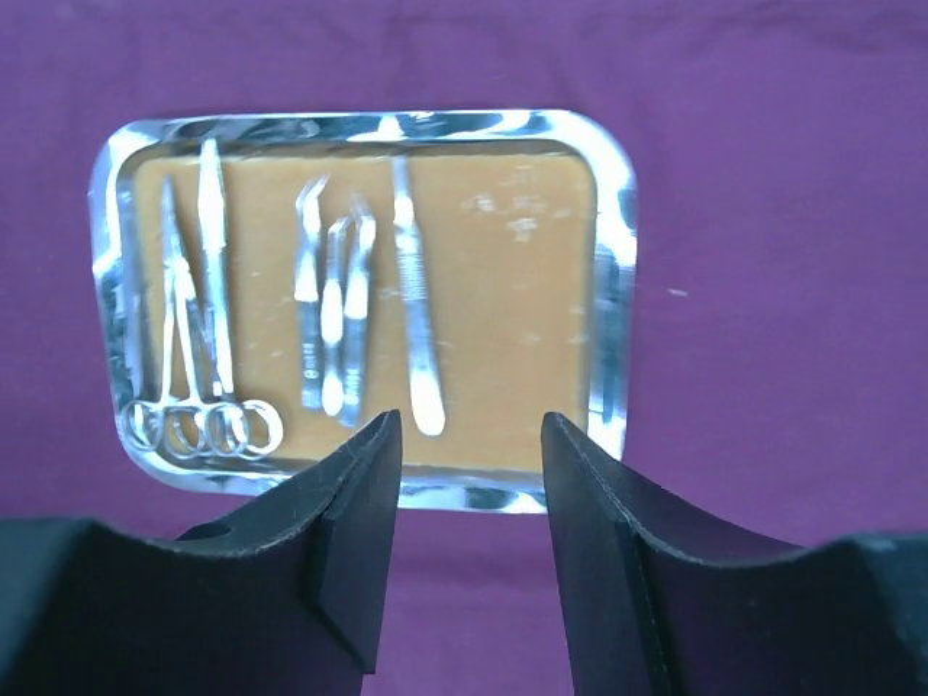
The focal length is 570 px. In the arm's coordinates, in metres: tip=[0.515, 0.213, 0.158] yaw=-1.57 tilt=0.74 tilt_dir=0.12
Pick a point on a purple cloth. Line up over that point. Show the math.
Purple cloth: pixel (769, 119)
Where the gripper would land: (501, 353)
Offset right in the picture ≈ 0.119 m
Offset up in the picture ≈ 0.108 m
Picture right, in the arm's axes = (cos(yaw), sin(yaw)) = (cos(-1.57), sin(-1.57)) = (0.001, -1.000)
Picture up, in the arm's axes = (-sin(yaw), cos(yaw)) = (1.000, 0.001)
Move = offset right · picture right + offset up · picture up = 0.119 · (0.001, -1.000) + 0.108 · (1.000, 0.001) = (0.108, -0.119) m
Goal = tip + move = (0.515, 0.213) + (0.108, -0.119) = (0.623, 0.094) m
Length of the move = √(0.108² + (-0.119)²) = 0.161 m
Already lined up (within 0.02 m)? 0.161 ≥ 0.02, so no
